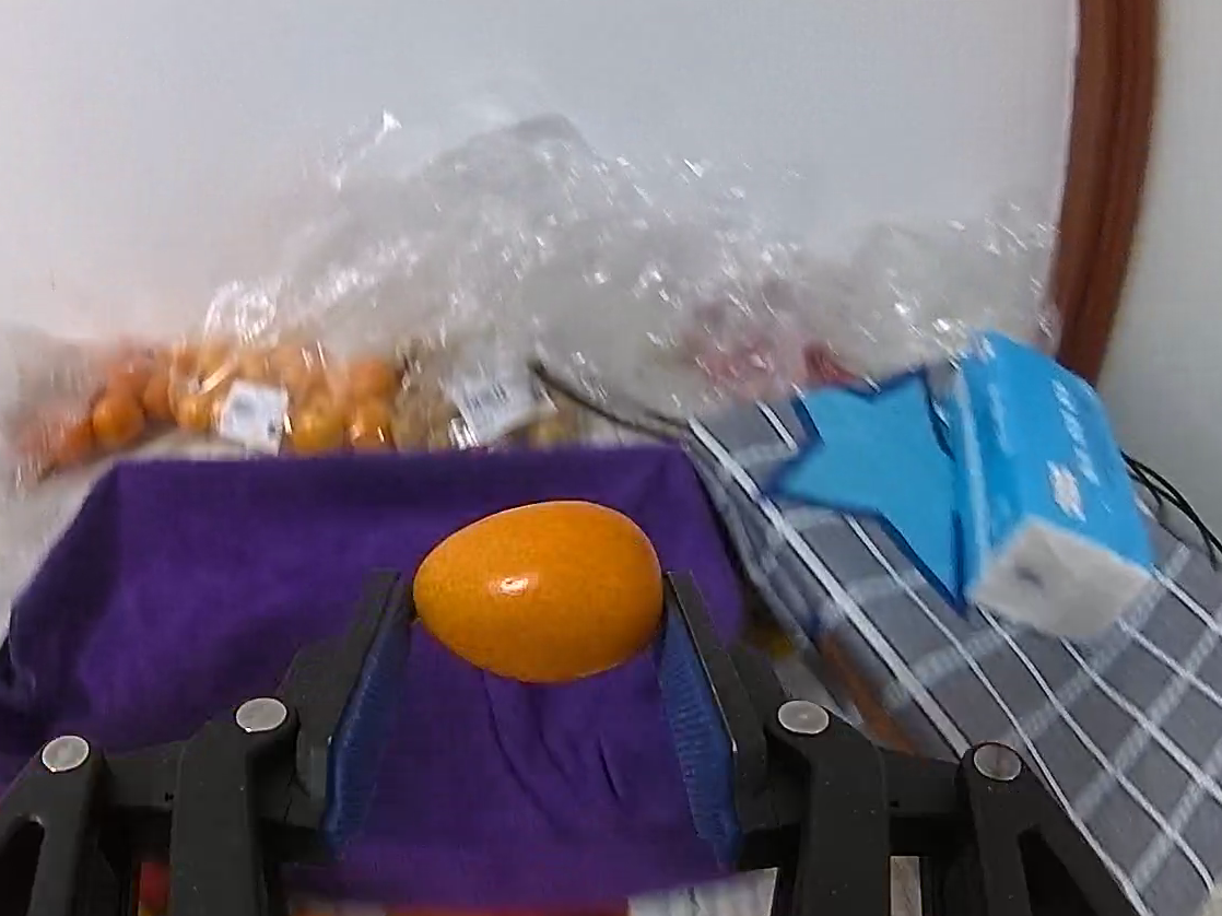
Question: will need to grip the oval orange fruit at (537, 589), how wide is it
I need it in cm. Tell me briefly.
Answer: The oval orange fruit at (537, 589) has a width of 4.0 centimetres.

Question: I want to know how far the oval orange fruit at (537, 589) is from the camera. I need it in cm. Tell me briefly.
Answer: The z-distance from the camera to the oval orange fruit at (537, 589) is 9.7 centimetres.

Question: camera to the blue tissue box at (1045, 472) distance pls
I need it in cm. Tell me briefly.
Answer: From the lens, the blue tissue box at (1045, 472) is about 22.1 centimetres away.

